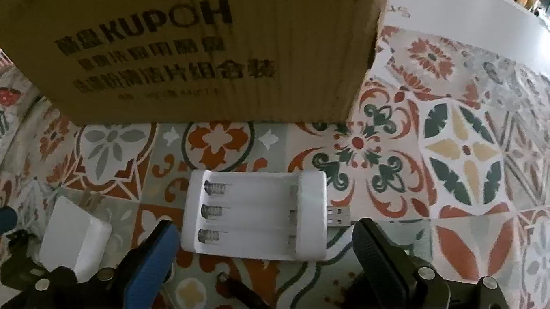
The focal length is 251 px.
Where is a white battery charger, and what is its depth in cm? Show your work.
Position in the image: (257, 216)
Endpoints: (268, 172), (268, 259)
Size in the image = 259 - 172 = 87 px
Real size: about 4.6 cm
Depth = focal length * real size / size in the image = 251 * 4.6 / 87 = 13.3 cm
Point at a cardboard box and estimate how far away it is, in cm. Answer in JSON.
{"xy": [221, 17], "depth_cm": 8.6}
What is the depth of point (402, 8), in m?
0.222
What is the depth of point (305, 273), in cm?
12.0
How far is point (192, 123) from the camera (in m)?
0.169
